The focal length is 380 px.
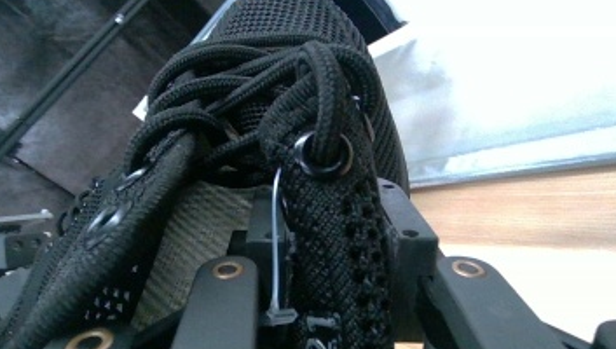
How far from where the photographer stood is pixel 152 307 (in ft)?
0.27

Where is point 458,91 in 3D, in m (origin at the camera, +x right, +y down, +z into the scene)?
(0.139, -0.077, 0.361)

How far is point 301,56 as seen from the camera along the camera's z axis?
0.09 metres

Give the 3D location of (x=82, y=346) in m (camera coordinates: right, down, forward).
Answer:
(-0.036, 0.027, 0.058)

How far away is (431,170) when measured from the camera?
1.055ft

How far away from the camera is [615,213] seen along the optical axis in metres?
0.20

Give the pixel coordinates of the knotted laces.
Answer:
(246, 91)

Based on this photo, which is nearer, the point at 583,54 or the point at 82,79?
the point at 583,54

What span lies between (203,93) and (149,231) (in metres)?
0.04

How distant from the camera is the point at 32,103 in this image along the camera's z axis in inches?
41.74

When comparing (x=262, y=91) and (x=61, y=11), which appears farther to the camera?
(x=61, y=11)

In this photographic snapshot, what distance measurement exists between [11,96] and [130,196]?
133.9cm

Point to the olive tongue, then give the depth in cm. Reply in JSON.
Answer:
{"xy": [198, 231], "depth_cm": 9.2}

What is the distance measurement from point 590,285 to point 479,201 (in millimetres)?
89

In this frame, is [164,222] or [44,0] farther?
[44,0]

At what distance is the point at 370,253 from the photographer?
0.08 meters

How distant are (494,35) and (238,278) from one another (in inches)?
15.38

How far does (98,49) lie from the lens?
117.4 centimetres

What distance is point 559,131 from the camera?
25.6cm
